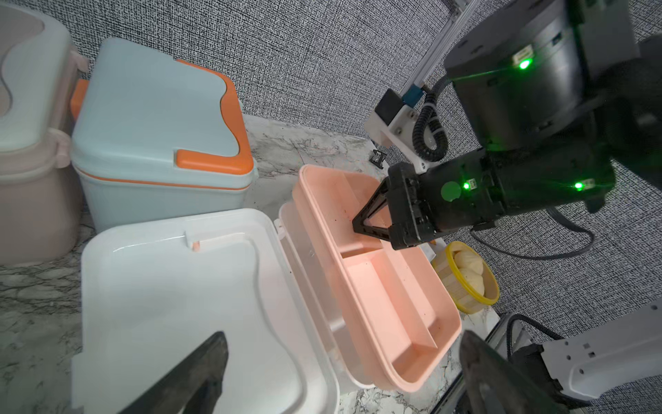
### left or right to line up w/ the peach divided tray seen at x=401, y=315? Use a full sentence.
In this image, the peach divided tray seen at x=401, y=315 sits on the gripper's right.

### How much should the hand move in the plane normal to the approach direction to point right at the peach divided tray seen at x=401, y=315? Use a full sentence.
The alignment correction needed for the peach divided tray seen at x=401, y=315 in the gripper's own frame is 3.0 in right and 5.8 in down.

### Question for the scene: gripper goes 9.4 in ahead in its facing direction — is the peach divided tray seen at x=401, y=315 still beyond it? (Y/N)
N

